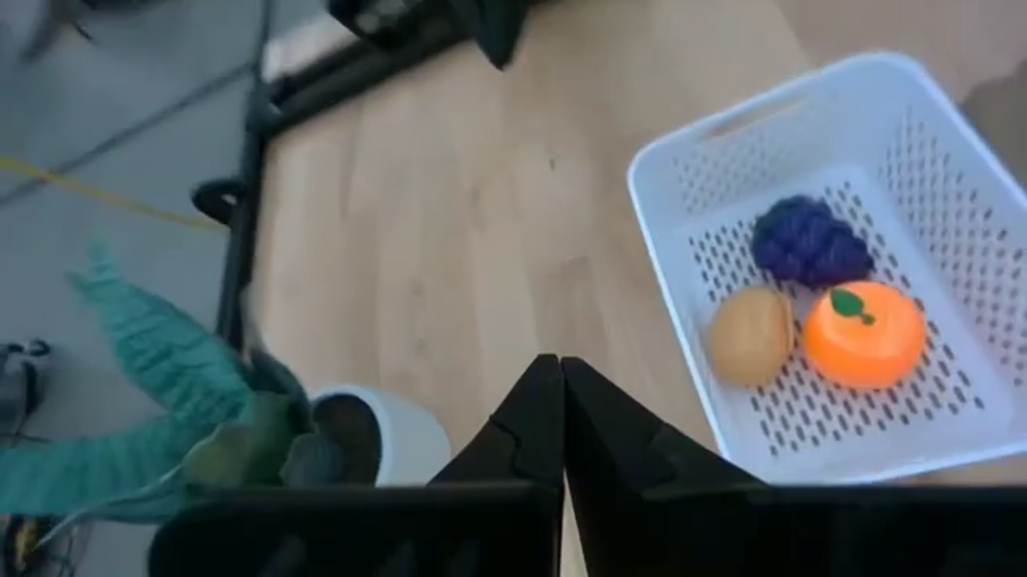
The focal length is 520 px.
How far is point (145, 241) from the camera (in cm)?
219.9
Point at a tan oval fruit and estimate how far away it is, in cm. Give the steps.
Pixel: (750, 335)
Edges: (749, 287), (749, 387)
Apparent size = 387 - 287 = 100 px
Real size ~ 5.5 cm
Depth = focal length * real size / apparent size = 520 * 5.5 / 100 = 28.6 cm
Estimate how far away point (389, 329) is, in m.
0.431
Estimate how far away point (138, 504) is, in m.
0.233
